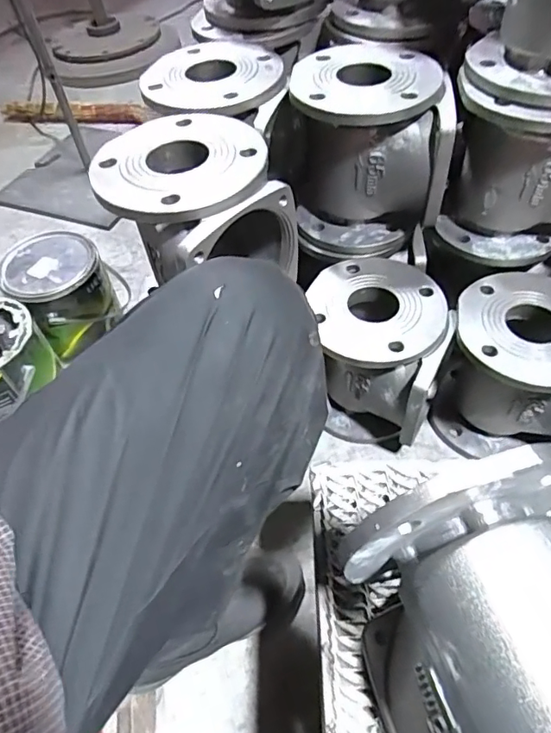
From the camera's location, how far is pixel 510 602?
0.29 metres

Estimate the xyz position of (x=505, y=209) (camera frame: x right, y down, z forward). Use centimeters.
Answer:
(28.1, -19.2, 63.0)

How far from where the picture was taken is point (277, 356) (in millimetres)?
335

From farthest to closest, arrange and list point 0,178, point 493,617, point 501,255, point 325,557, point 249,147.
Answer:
point 0,178, point 501,255, point 249,147, point 325,557, point 493,617

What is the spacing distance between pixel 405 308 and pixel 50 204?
0.86 metres

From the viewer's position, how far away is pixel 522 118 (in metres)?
0.52

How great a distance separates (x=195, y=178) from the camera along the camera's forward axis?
0.49m

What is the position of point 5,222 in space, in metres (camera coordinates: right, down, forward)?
(-0.589, -0.314, 1.125)

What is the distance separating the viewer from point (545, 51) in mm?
517

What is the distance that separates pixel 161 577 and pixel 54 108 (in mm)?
1355

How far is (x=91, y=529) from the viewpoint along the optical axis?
0.29 metres

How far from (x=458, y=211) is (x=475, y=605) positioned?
53.6cm

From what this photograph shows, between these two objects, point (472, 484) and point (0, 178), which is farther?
point (0, 178)

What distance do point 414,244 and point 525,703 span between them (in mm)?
566

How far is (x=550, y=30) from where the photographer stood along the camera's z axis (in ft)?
1.65

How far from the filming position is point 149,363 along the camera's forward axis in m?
0.32

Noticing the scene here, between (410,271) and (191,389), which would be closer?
(191,389)

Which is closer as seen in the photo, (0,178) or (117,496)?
(117,496)

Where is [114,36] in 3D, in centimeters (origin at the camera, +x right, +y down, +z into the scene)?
(-45.2, -92.6, 144.5)

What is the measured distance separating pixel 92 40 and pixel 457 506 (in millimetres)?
1656

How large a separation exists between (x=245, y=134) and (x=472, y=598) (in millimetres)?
467

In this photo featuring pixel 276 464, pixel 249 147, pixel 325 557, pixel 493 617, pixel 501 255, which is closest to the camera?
pixel 493 617

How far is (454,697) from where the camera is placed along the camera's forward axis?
0.30m
